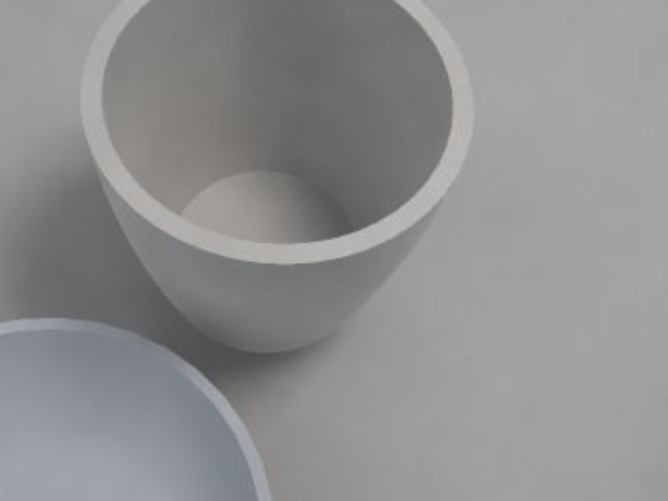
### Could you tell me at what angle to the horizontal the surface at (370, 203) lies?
77°

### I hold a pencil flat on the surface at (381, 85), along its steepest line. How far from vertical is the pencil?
7°

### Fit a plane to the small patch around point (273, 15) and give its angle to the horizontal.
85°

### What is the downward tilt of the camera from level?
60°

